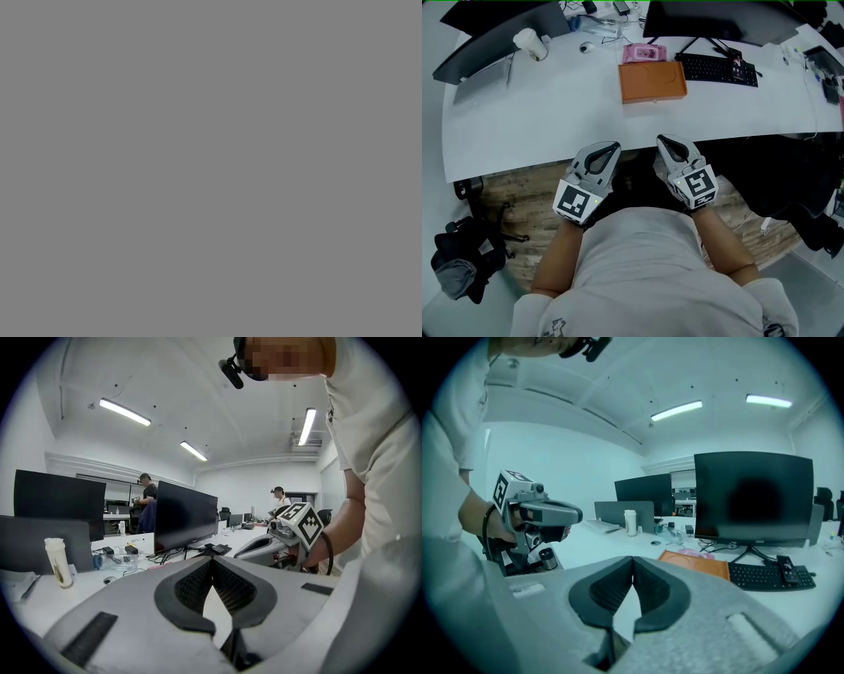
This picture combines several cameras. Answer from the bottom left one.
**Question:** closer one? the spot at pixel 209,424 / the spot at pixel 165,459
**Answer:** The spot at pixel 209,424.

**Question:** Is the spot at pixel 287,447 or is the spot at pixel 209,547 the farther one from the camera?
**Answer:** The spot at pixel 287,447.

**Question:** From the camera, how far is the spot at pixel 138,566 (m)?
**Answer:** 0.44 m.

